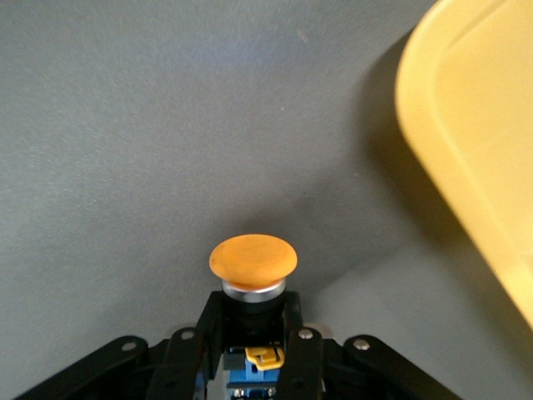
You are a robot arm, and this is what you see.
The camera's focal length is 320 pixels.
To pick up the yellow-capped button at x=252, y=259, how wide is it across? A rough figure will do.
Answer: About 37 mm.
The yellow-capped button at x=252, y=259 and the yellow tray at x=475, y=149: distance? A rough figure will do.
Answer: Somewhere around 126 mm.
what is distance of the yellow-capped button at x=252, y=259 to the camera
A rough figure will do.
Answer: Roughly 139 mm.
